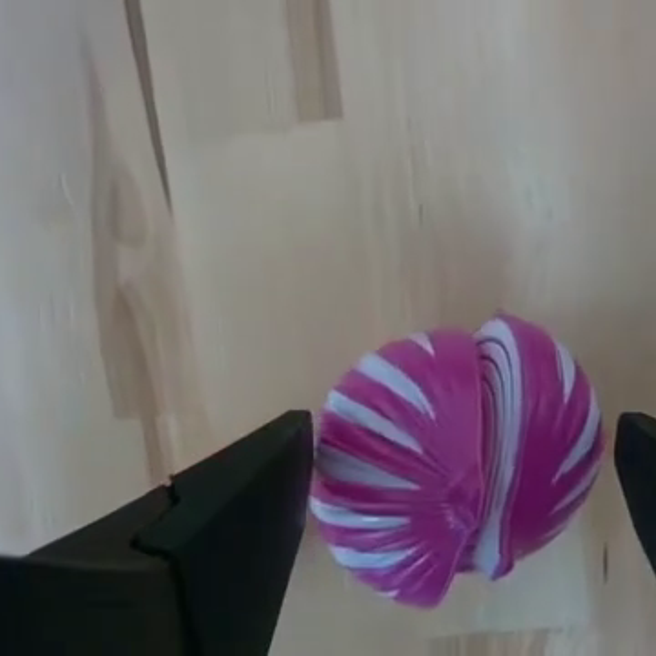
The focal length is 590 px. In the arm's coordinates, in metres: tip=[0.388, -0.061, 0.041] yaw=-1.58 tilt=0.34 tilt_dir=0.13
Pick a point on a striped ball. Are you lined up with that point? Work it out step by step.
Striped ball: at (458, 458)
Spot straight below the gripper: (467, 435)
Gap right in the picture: about -0.002 m
Gap up in the picture: about -0.001 m
Picture right, in the arm's axes = (cos(yaw), sin(yaw)) = (cos(-1.58), sin(-1.58)) = (-0.009, -1.000)
Picture up, in the arm's axes = (-sin(yaw), cos(yaw)) = (1.000, -0.009)
Move = gap right * picture right + gap up * picture up = -0.002 * (-0.009, -1.000) + (-0.001) * (1.000, -0.009) = (-0.001, 0.002) m
New position = tip + move = (0.388, -0.061) + (-0.001, 0.002) = (0.387, -0.059) m
Length of the move = sqrt((-0.001)^2 + 0.002^2) = 0.002 m
Lined up (within 0.02 m)? 0.002 < 0.02, so yes
